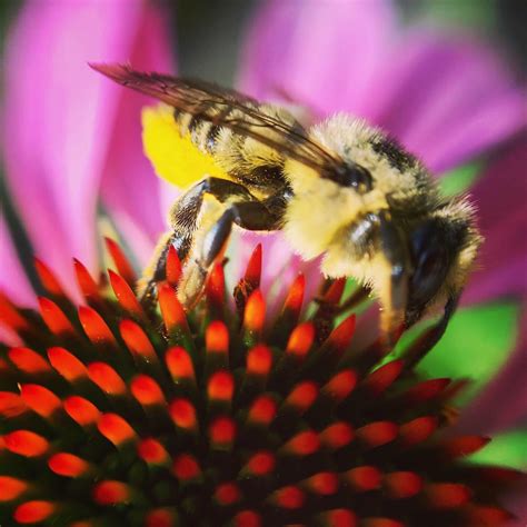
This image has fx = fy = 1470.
Distance of the bee @ (310, 198) from the lens?
=> 4.5 cm
From end to end, how long is the bee @ (310, 198)?
=> 1.3 cm
